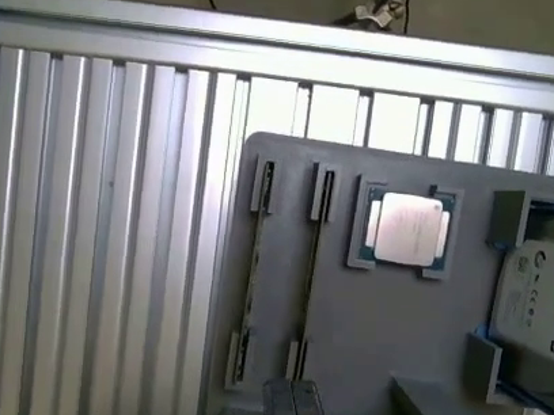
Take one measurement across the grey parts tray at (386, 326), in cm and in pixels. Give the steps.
True span ~ 17.4 cm
Edge pixels: (222, 275), (488, 314)
Span in pixels = sqrt((488 - 222)**2 + (314 - 275)**2) = 269 px
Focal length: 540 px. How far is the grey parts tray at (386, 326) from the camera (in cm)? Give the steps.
Depth = focal length * true span / span in pixels = 540 * 17.4 / 269 = 34.9 cm
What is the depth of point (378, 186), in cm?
32.9
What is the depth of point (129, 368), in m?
0.353
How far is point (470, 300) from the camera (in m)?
0.344
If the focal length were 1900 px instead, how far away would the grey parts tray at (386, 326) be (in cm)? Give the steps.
Depth = focal length * true span / span in pixels = 1900 * 17.4 / 269 = 122.9 cm
